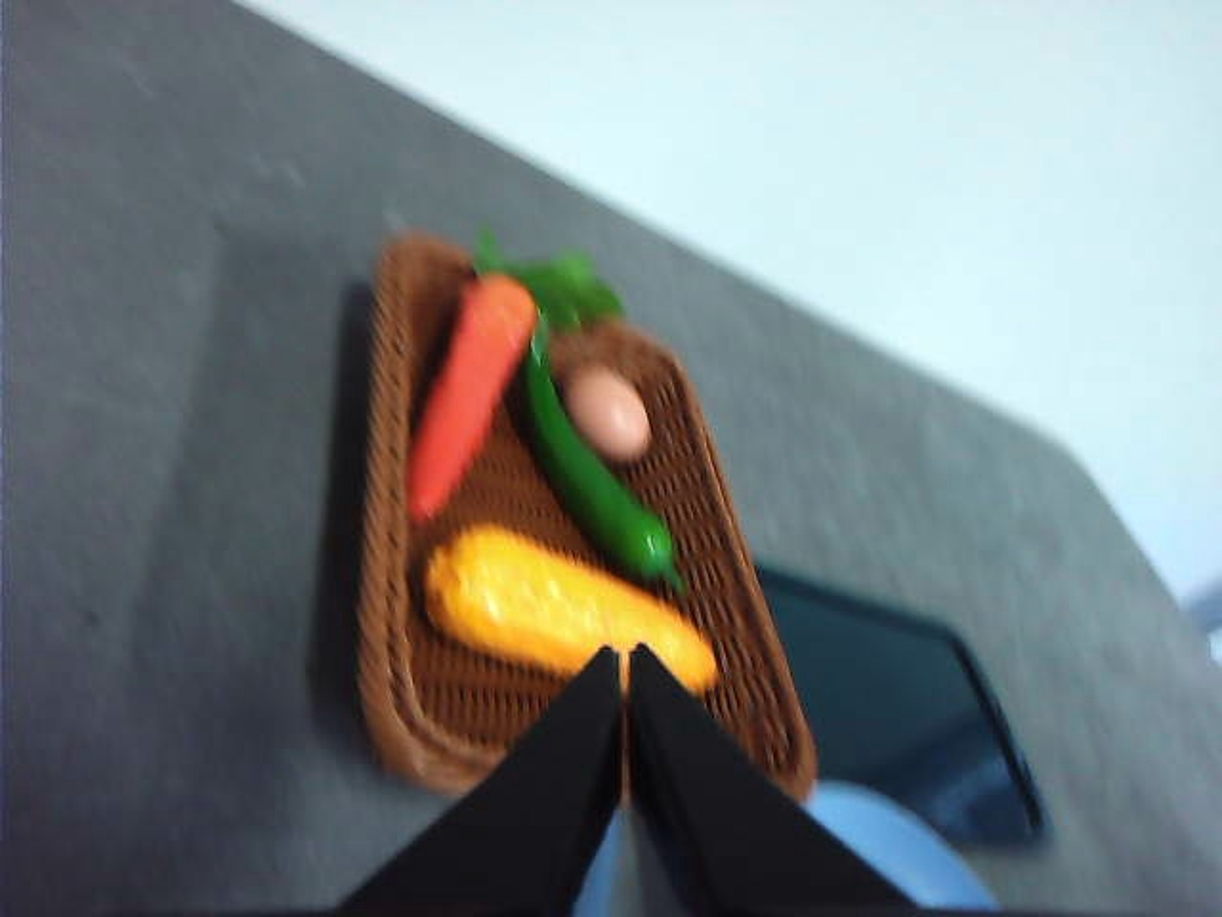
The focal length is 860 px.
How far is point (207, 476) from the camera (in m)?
0.355
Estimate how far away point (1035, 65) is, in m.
0.766
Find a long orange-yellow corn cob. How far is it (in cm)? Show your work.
Location: (568, 608)
Edges: (552, 673), (593, 570)
Span in pixels = √((593 − 552)² + (673 − 570)²) = 111 px
True span ≈ 4.5 cm
Depth = focal length × true span / span in pixels = 860 × 4.5 / 111 = 34.9 cm
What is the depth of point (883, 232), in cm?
87.6
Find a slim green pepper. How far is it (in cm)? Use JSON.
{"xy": [587, 482], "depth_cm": 44.1}
